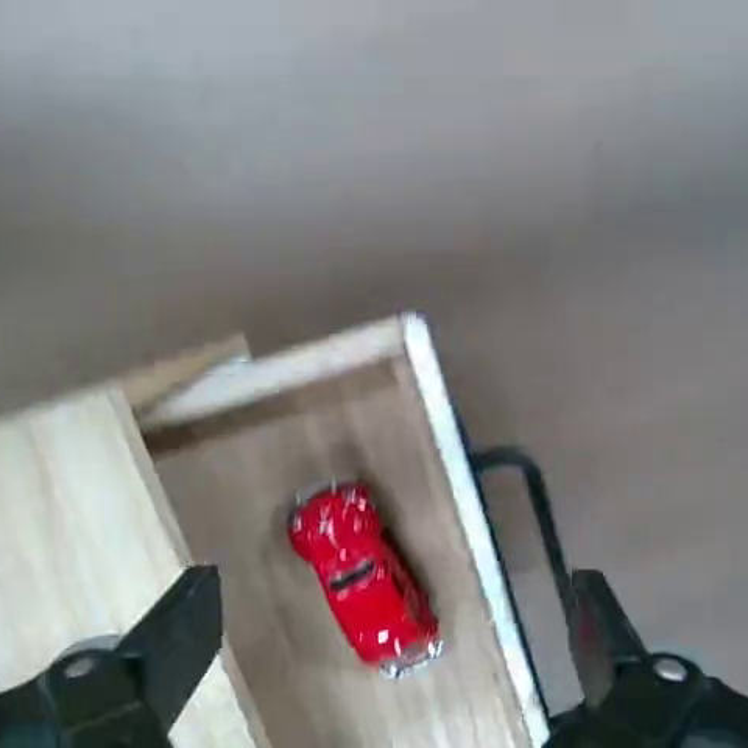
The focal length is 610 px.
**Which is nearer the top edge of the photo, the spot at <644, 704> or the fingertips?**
The fingertips are closer to the top edge than the spot at <644, 704>.

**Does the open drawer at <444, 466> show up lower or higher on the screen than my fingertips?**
The open drawer at <444, 466> is higher in the 2D image.

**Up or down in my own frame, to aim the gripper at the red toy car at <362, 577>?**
In the gripper frame, pointing straight at the red toy car at <362, 577> requires the gripper to move down.

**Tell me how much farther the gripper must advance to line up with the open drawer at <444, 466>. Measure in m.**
The remaining forward travel before the fingers are even with the open drawer at <444, 466> is 0.139 metres.

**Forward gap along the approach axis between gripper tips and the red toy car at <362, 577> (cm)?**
Along the gripper's pointing direction, the red toy car at <362, 577> lies ahead of the fingertips by 15.5 centimetres.

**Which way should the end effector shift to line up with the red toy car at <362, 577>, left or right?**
For alignment with the red toy car at <362, 577>, the direction of travel is left.

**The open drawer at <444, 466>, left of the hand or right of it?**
Relative to the end effector, the open drawer at <444, 466> falls on the right.

